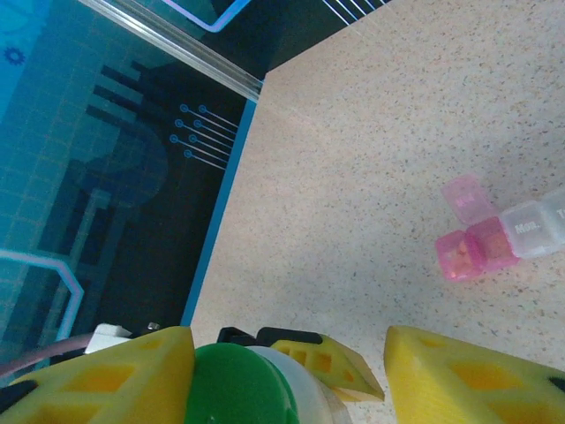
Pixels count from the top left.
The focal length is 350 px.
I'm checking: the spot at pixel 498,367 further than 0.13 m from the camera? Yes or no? no
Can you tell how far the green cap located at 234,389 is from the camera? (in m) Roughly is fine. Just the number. 0.09
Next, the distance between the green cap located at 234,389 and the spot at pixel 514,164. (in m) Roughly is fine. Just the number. 0.31
